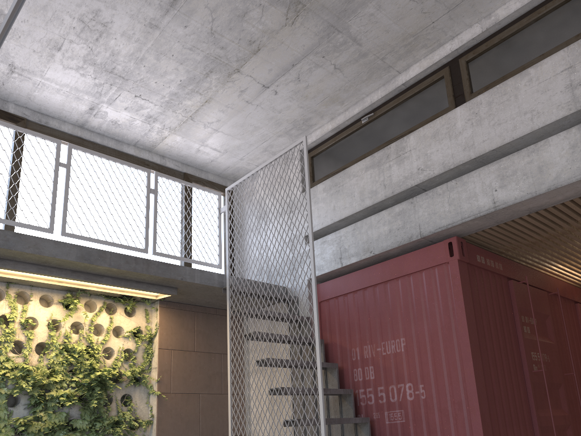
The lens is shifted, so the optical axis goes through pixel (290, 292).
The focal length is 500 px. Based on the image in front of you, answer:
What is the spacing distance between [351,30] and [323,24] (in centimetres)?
29

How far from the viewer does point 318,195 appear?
6004mm

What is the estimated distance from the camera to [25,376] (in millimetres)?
4856

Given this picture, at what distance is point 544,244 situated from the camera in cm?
516

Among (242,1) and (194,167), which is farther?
(194,167)

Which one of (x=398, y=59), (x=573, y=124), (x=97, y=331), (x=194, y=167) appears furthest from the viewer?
(x=194, y=167)

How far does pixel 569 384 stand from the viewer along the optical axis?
575 centimetres

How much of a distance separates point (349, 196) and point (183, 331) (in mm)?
2522

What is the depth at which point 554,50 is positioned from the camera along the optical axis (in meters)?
4.15

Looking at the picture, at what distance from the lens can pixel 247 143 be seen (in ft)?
21.1

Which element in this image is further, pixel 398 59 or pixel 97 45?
pixel 398 59

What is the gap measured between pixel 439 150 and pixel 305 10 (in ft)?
5.80

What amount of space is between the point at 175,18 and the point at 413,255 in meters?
3.11

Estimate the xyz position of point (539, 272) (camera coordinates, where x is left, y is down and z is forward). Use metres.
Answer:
(-2.94, -0.24, 5.86)

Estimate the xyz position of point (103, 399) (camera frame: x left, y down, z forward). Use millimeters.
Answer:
(1967, 1124, 5234)

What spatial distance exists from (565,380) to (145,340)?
4.82m

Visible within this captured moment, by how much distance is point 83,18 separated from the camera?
4406 millimetres

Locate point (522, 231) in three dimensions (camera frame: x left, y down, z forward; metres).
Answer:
(-2.26, -0.59, 4.84)

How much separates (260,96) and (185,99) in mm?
837

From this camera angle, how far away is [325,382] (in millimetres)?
5445

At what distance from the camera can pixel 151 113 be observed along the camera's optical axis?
5745 mm

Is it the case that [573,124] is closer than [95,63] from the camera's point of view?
Yes

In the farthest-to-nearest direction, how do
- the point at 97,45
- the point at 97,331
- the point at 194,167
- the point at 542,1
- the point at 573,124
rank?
the point at 194,167, the point at 97,331, the point at 97,45, the point at 542,1, the point at 573,124
